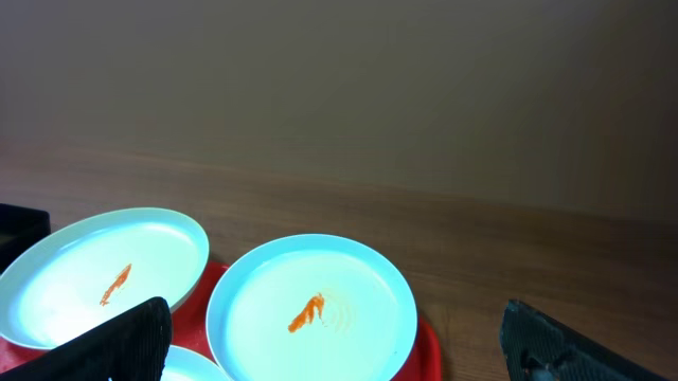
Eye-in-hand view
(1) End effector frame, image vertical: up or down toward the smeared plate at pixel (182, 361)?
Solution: Down.
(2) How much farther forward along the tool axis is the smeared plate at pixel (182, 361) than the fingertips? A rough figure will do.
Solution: Around 11 cm.
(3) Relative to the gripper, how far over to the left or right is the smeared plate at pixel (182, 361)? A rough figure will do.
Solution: 12 cm left.
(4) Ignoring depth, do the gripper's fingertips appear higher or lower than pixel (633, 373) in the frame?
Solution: Higher.
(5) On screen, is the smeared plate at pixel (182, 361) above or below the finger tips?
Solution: Below.
